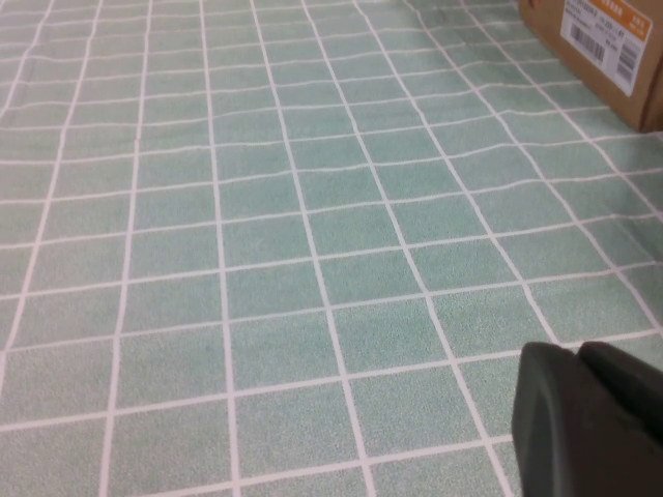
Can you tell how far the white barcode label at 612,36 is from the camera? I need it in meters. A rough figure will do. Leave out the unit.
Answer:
0.41
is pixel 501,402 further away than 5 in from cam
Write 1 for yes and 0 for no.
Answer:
1
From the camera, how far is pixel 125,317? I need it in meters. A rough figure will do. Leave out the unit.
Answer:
0.29
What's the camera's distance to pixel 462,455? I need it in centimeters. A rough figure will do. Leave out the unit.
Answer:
24
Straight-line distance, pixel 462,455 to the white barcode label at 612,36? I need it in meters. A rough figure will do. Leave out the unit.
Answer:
0.31
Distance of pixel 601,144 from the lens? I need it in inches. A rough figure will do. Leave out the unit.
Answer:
16
